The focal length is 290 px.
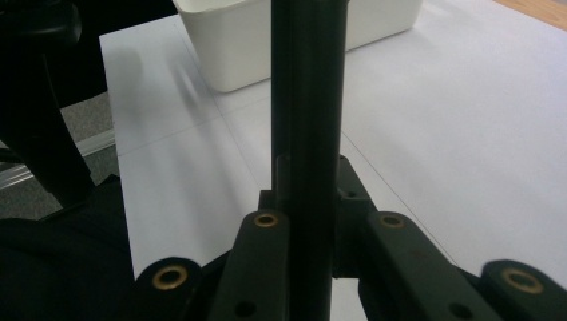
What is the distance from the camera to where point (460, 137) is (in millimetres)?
255

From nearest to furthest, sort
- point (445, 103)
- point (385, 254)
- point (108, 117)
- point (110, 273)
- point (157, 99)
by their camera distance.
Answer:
1. point (385, 254)
2. point (110, 273)
3. point (445, 103)
4. point (157, 99)
5. point (108, 117)

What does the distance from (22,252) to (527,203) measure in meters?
0.407

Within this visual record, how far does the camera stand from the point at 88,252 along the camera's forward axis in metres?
0.254

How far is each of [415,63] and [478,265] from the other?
0.222 meters

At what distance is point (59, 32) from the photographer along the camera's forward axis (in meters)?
0.296

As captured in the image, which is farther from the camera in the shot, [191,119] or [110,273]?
[191,119]

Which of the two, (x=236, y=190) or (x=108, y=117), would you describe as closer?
(x=236, y=190)

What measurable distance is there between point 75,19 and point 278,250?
0.378m

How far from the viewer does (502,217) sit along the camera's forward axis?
8.16 inches

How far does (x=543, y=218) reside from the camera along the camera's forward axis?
0.668 feet

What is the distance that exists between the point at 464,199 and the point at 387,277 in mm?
195

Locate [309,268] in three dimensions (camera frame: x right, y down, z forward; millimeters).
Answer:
(7, 30, 80)

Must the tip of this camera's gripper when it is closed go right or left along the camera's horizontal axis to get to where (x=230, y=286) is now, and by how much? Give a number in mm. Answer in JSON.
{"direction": "left", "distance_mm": 18}

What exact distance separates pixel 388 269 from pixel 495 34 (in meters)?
0.401

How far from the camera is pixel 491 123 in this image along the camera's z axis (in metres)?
0.261

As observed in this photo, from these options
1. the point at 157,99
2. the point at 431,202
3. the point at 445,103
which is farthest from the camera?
the point at 157,99

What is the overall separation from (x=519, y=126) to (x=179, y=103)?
0.330 meters

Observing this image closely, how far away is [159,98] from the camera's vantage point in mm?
326

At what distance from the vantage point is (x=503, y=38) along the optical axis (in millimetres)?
335

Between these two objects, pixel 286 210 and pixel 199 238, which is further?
pixel 199 238

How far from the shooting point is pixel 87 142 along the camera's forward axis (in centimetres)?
126.0

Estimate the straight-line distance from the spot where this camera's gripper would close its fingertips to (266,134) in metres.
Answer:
0.171

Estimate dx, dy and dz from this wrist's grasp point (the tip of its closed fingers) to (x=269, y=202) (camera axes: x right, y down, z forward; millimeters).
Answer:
(-13, 7, -16)

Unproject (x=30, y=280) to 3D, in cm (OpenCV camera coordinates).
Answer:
(-20.0, 9.5, 22.9)

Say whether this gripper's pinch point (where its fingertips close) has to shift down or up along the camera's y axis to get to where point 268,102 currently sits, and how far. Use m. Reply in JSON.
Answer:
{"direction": "up", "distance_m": 0.067}

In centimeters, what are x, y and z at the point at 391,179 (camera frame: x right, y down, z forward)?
(8.7, 1.6, 23.5)
